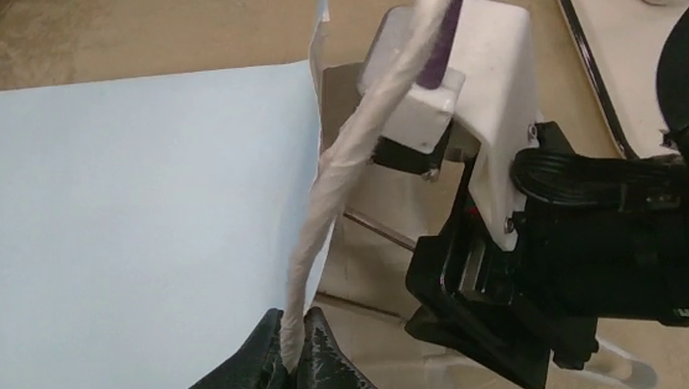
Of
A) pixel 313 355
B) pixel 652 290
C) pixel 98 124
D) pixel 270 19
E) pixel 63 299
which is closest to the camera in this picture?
pixel 313 355

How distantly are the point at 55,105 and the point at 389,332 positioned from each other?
0.858 feet

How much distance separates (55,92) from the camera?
13.72 inches

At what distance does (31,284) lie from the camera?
1.043 feet

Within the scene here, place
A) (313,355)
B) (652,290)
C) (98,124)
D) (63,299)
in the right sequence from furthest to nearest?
1. (98,124)
2. (63,299)
3. (652,290)
4. (313,355)

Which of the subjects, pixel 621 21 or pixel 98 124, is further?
pixel 621 21

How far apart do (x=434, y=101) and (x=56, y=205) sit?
280mm

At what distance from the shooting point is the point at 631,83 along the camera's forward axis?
0.365m

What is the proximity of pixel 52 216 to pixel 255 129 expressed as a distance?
14.0 centimetres

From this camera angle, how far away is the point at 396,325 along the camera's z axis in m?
0.323

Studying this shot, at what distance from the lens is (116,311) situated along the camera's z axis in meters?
0.316

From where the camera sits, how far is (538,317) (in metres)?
0.189

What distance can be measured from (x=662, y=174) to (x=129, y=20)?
333 millimetres

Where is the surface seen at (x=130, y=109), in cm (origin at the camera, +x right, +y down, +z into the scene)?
(-14.1, -5.6, 34.8)

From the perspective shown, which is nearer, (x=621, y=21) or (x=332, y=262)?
(x=332, y=262)

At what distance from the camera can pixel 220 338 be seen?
31.4cm

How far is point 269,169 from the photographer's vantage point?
0.340m

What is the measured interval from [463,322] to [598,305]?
1.82 inches

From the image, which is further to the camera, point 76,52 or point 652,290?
point 76,52

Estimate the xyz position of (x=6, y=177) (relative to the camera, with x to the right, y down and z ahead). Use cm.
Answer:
(-21.7, -1.1, 33.4)

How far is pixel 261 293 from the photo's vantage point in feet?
1.056

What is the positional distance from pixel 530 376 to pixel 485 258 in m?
0.077

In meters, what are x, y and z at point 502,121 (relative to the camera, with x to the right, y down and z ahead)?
(0.044, -0.020, 0.153)
